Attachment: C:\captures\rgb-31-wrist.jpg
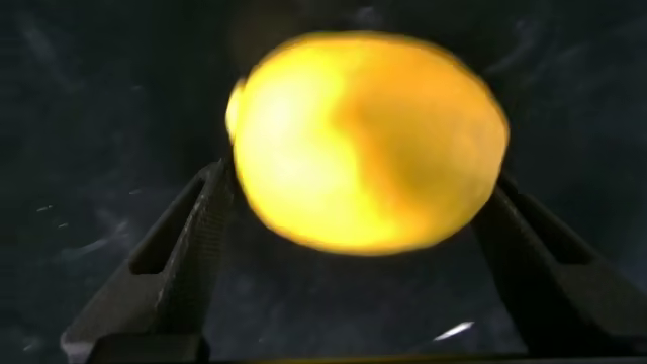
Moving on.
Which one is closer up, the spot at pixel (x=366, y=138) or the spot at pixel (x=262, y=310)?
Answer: the spot at pixel (x=366, y=138)
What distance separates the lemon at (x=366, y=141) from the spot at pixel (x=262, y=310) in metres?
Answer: 0.099m
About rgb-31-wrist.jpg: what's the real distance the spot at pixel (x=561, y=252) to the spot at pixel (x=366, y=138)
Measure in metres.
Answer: 0.055m
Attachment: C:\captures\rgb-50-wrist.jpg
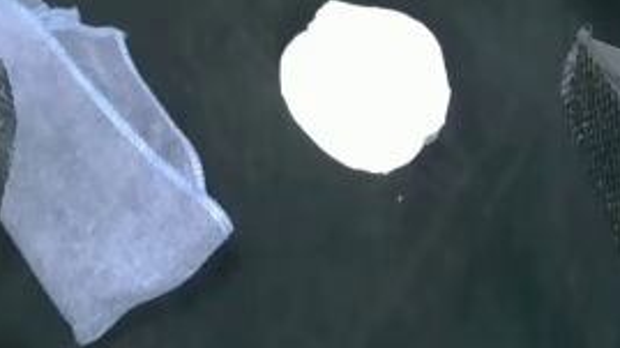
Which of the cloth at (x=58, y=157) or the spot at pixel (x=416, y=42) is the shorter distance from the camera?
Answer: the cloth at (x=58, y=157)
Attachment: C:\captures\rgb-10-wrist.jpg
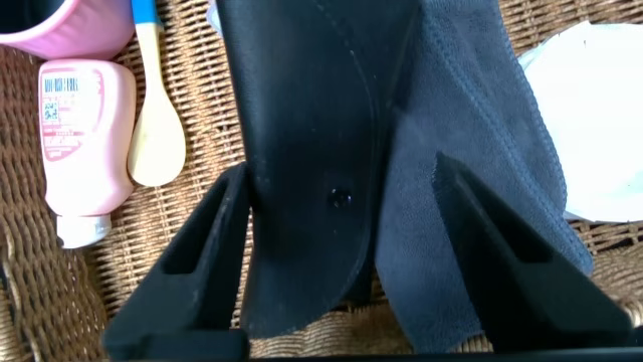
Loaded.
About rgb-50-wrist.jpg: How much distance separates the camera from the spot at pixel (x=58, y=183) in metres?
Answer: 0.332m
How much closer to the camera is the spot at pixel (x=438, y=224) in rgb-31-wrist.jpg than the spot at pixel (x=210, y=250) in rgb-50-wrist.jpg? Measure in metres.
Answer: 0.266m
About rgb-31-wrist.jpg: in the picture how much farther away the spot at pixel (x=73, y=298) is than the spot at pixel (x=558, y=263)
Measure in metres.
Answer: 0.047m
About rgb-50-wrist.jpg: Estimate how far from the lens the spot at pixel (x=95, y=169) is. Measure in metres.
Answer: 0.342m
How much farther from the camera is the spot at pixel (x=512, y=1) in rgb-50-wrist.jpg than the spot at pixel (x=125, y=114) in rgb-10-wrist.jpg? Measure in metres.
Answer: 0.399m
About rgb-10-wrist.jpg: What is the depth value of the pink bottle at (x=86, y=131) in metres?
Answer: 0.189m
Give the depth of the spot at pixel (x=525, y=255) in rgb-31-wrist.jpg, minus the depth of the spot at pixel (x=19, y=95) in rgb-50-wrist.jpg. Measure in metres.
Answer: -0.258m
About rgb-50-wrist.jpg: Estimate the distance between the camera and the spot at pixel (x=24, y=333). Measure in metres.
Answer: 0.317m
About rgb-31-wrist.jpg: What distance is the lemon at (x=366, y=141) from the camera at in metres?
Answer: 0.069m
